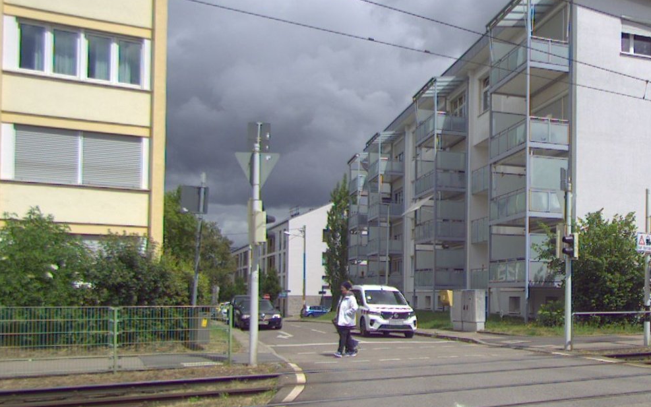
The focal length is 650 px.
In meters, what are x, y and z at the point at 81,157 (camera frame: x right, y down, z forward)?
(-6.27, -1.08, 18.79)

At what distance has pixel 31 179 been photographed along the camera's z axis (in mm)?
18326

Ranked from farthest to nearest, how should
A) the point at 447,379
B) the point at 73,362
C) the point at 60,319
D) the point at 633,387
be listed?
the point at 60,319, the point at 73,362, the point at 447,379, the point at 633,387

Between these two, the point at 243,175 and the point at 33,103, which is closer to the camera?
the point at 243,175

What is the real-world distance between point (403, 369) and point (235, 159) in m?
4.99

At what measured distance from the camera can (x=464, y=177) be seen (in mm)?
35971

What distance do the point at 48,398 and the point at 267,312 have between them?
18769mm

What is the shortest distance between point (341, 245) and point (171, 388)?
52644 mm

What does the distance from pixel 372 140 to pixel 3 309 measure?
146ft

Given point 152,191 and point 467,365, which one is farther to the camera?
point 152,191

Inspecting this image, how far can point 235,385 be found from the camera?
938cm

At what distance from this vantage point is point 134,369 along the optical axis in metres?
11.4

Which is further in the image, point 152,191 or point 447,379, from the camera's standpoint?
point 152,191

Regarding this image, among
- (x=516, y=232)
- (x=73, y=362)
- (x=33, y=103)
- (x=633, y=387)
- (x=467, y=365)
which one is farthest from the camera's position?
(x=516, y=232)

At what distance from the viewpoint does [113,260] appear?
582 inches

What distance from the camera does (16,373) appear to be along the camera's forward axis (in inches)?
439

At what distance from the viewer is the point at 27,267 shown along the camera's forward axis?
14107mm

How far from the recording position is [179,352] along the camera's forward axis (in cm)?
1388

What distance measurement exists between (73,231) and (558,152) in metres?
17.8

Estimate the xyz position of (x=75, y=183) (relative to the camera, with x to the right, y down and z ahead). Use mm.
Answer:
(-6385, -433, 18584)

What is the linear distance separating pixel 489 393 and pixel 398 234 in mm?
40469

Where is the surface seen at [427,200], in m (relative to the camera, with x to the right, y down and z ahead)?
(6.83, -0.25, 43.22)

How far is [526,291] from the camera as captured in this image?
2788 cm
